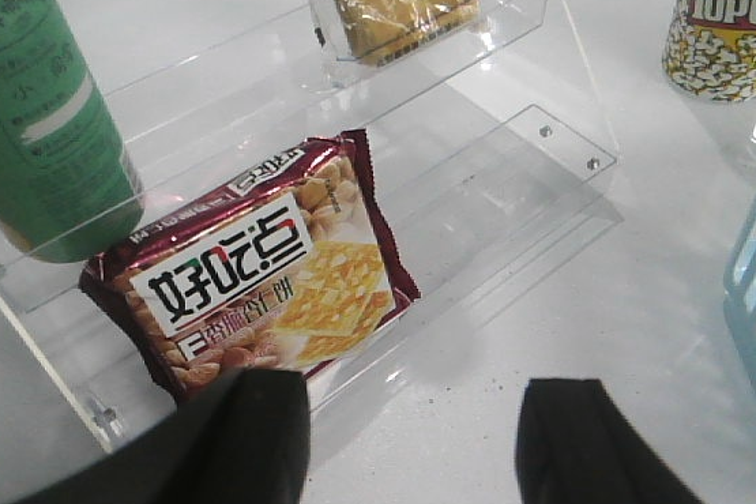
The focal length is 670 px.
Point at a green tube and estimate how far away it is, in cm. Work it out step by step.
Pixel: (44, 119)
Endpoints: (63, 14), (63, 262)
Apparent span = 262 − 14 = 248 px
True span ≈ 10.4 cm
Distance from the camera = focal length × true span / apparent span = 670 × 10.4 / 248 = 28.1 cm
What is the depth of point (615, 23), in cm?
60.1
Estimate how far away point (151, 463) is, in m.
0.08
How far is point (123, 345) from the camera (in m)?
0.41
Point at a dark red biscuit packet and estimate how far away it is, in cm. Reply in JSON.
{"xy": [260, 275], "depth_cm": 31.7}
